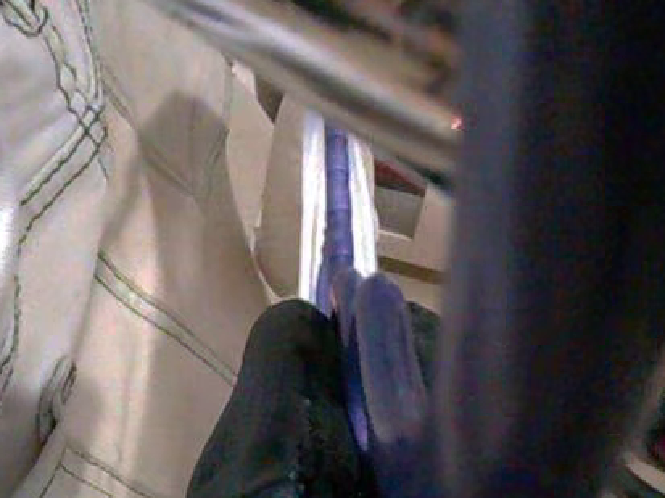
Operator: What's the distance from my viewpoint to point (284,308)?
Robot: Close to 9.0 cm.
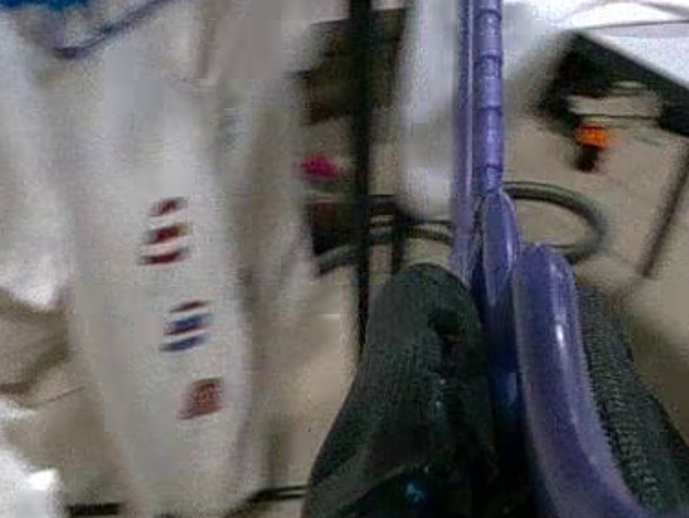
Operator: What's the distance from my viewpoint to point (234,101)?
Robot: Close to 58.4 cm.
